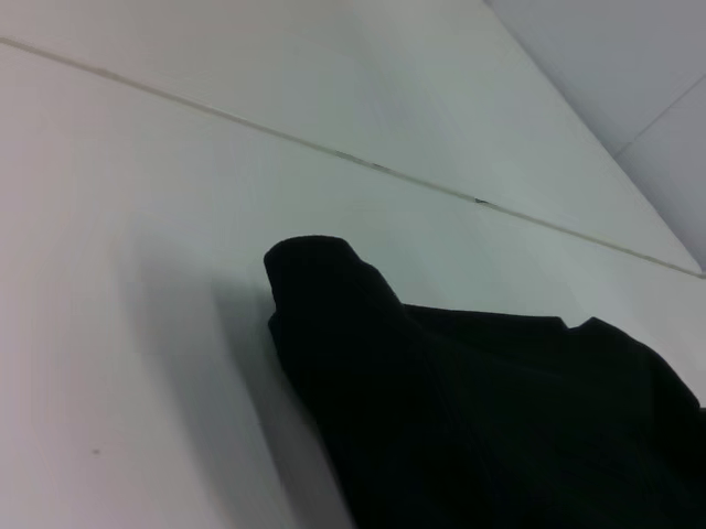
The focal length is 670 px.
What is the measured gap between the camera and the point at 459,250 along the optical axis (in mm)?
420

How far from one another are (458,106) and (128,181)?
41.4 centimetres

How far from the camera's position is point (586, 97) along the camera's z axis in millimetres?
964

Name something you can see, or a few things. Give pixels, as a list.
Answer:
- small rounded bump (314, 266)

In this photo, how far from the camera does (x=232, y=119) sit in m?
0.35

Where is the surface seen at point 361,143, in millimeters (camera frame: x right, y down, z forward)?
(10, -80, 429)

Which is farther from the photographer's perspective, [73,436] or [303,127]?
[303,127]

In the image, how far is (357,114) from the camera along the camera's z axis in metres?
0.46

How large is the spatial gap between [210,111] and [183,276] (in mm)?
123

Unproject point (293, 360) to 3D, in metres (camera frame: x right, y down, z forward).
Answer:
(-0.019, 0.034, 0.245)

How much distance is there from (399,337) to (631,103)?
81.4cm

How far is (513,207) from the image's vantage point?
534mm

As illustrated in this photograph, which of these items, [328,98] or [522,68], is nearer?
[328,98]

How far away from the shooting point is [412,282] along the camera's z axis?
35.5 cm

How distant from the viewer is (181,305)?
0.24 metres

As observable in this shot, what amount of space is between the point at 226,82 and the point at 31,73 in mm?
117

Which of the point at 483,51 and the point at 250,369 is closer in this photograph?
the point at 250,369

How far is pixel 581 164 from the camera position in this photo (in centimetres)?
77.1
